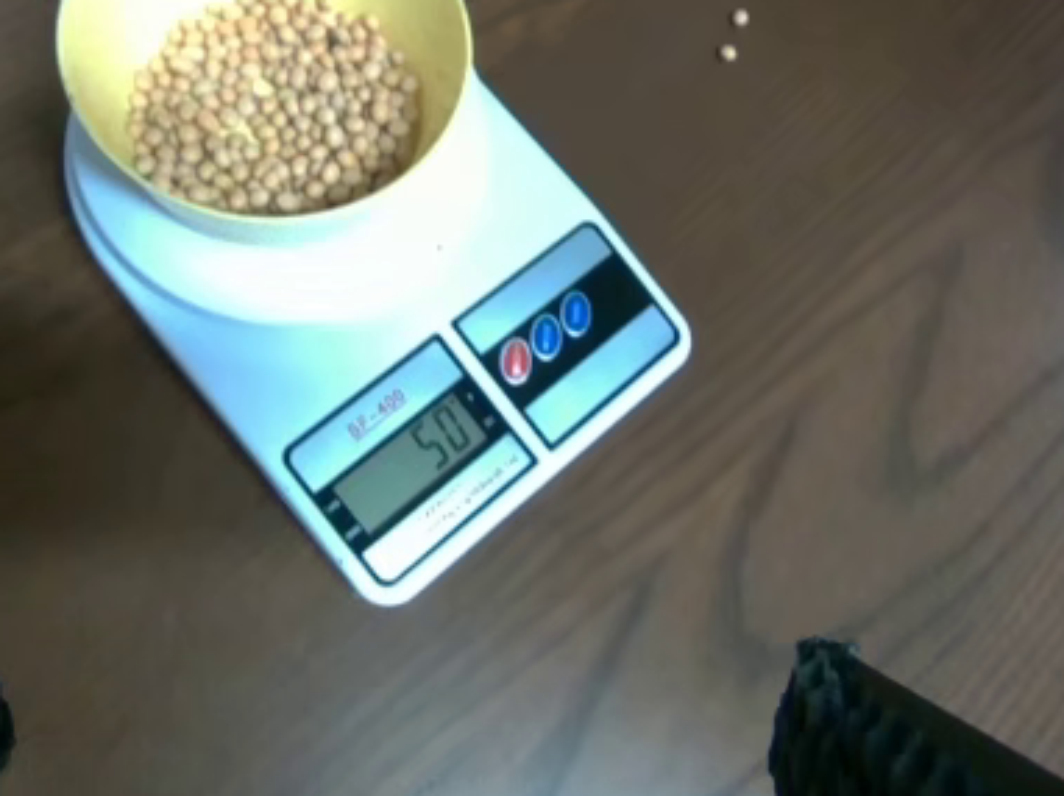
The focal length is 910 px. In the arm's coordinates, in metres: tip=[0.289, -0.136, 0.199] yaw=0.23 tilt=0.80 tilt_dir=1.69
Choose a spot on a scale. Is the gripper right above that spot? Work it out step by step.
Scale: pixel (413, 357)
Going straight down, the gripper lands at: (322, 705)
Error right in the picture ≈ 0.025 m
Error up in the picture ≈ 0.109 m
Picture right, in the arm's axes = (cos(yaw), sin(yaw)) = (cos(0.23), sin(0.23)) = (0.974, 0.228)
Picture up, in the arm's axes = (-sin(yaw), cos(yaw)) = (-0.228, 0.974)
Move = error right × picture right + error up × picture up = 0.025 × (0.974, 0.228) + 0.109 × (-0.228, 0.974) = (-0.001, 0.112) m
Goal = tip + move = (0.289, -0.136) + (-0.001, 0.112) = (0.288, -0.024) m
Length of the move = √((-0.001)² + 0.112²) = 0.112 m
Lined up (within 0.02 m)? 0.112 ≥ 0.02, so no
